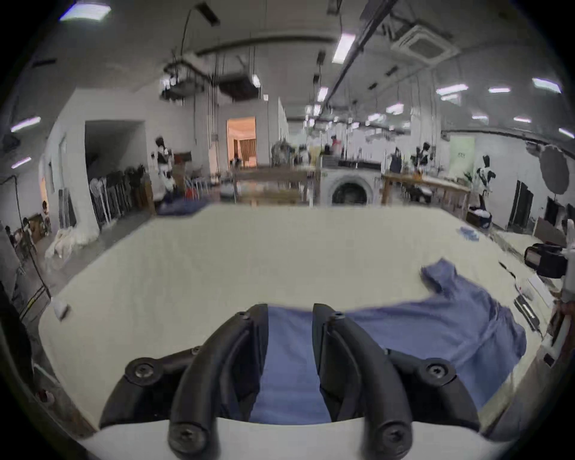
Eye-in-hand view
The surface at column 272, row 197 nearer to the lens than the surface at column 229, row 192? Answer in JSON.
Answer:
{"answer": true}
I want to know how far the surface at column 249, row 125 is from the surface at column 144, row 184. I need it in feet. Answer in JSON.
Answer:
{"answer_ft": 13.7}
If I'm looking through this camera, how far away is the surface at column 249, row 125 in feet? Answer in JSON.
Answer:
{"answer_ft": 18.2}
What's the depth of the surface at column 160, row 171 in this frame in feet? Answer in JSON.
Answer:
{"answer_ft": 9.3}
